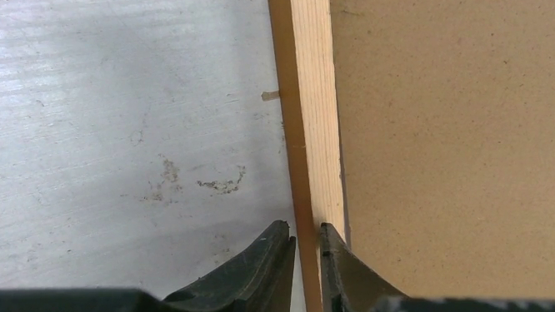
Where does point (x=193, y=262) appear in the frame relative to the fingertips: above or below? below
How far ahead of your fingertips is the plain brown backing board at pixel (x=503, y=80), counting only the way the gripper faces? 0.084m
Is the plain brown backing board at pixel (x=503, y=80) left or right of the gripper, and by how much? right: 0.104m
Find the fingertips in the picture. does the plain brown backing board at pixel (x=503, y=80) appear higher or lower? higher
